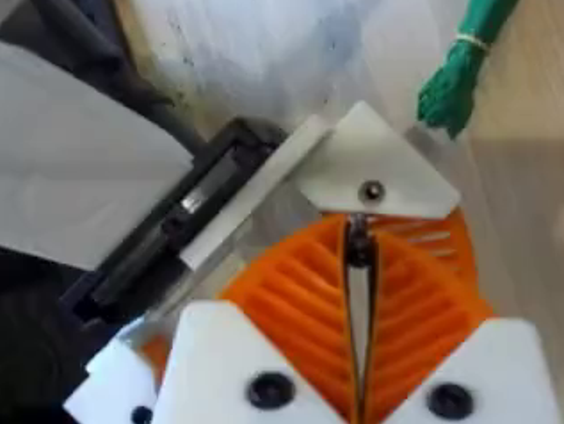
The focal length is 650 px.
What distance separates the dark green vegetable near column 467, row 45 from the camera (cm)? 36.9 centimetres from the camera.
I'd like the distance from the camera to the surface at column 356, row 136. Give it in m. It's 0.237 metres away.
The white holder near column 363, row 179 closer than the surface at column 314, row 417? No.
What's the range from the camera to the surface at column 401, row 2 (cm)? That's 40.2 centimetres.
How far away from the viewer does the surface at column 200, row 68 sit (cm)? It's 44.1 centimetres away.
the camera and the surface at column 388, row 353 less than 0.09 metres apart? No.
